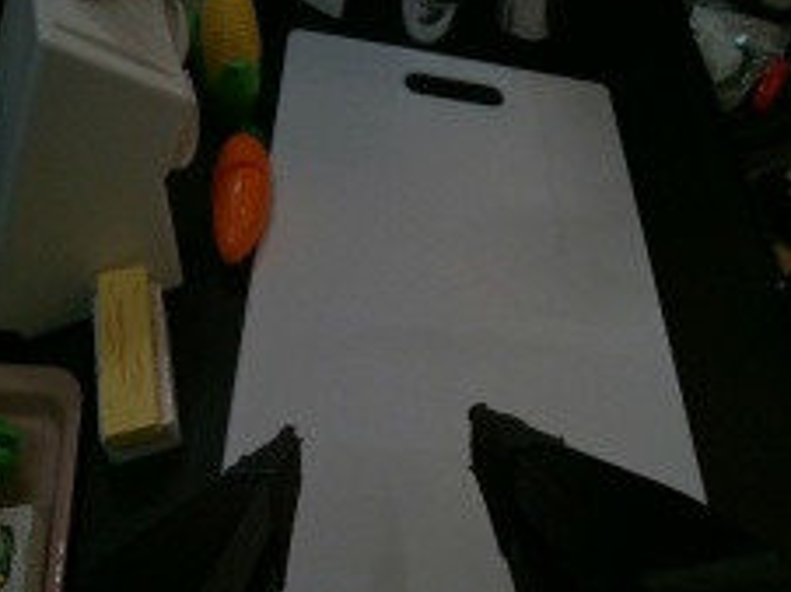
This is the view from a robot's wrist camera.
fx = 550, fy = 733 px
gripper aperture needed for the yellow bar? 3.7 cm
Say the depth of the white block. 24.5 cm
